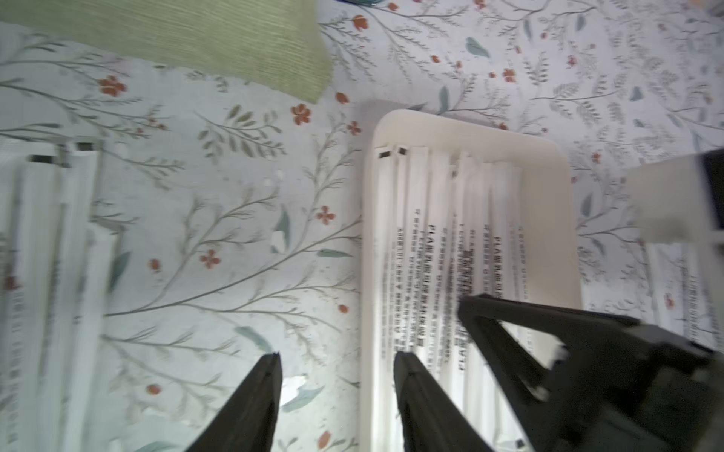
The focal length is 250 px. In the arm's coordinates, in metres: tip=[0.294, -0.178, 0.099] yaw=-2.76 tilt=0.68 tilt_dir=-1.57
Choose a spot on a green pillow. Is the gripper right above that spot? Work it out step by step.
Green pillow: pixel (252, 40)
Going straight down, the gripper lands at: (308, 318)
Error right in the picture: about -0.041 m
Error up in the picture: about 0.138 m
Picture right, in the arm's axes = (cos(yaw), sin(yaw)) = (cos(-2.76), sin(-2.76)) = (-0.928, -0.372)
Picture up, in the arm's axes = (-sin(yaw), cos(yaw)) = (0.372, -0.928)
Move = error right * picture right + error up * picture up = -0.041 * (-0.928, -0.372) + 0.138 * (0.372, -0.928) = (0.089, -0.113) m
Goal = tip + move = (0.294, -0.178) + (0.089, -0.113) = (0.383, -0.291) m
Distance to move = sqrt(0.089^2 + (-0.113)^2) = 0.144 m
Lined up (within 0.02 m)? 0.144 >= 0.02, so no
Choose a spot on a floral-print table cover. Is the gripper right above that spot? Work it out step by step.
Floral-print table cover: pixel (232, 174)
Going straight down, the gripper lands at: (308, 318)
Error right in the picture: about -0.056 m
Error up in the picture: about 0.095 m
Picture right, in the arm's axes = (cos(yaw), sin(yaw)) = (cos(-2.76), sin(-2.76)) = (-0.928, -0.372)
Picture up, in the arm's axes = (-sin(yaw), cos(yaw)) = (0.372, -0.928)
Move = error right * picture right + error up * picture up = -0.056 * (-0.928, -0.372) + 0.095 * (0.372, -0.928) = (0.087, -0.067) m
Goal = tip + move = (0.294, -0.178) + (0.087, -0.067) = (0.381, -0.245) m
Distance to move = sqrt(0.087^2 + (-0.067)^2) = 0.110 m
Lined up (within 0.02 m)? 0.110 >= 0.02, so no
